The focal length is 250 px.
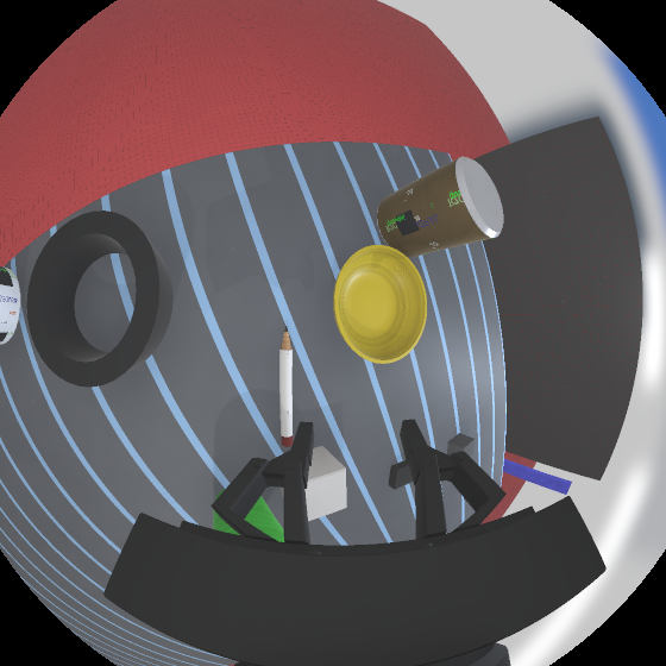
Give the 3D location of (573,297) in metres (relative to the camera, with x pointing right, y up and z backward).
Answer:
(0.468, 0.068, -0.314)

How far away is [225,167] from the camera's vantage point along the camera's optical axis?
0.164 metres

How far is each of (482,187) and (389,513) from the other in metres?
0.387

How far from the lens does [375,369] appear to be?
0.242m

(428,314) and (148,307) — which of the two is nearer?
(148,307)

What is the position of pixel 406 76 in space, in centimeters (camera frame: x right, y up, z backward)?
(66.4, 232.5, -129.6)

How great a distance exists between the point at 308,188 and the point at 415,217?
10.0 centimetres

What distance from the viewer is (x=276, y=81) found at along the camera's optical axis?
83.7 centimetres

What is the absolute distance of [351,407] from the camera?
231 mm

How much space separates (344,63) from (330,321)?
210.0cm

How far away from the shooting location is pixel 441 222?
0.565 feet

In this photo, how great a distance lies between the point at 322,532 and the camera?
0.223 m

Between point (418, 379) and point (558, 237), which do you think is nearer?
point (418, 379)

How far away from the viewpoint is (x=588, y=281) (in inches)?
10.82

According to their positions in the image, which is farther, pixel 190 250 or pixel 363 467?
pixel 363 467

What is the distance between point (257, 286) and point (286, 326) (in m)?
0.039

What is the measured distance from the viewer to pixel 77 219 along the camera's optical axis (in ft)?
0.264
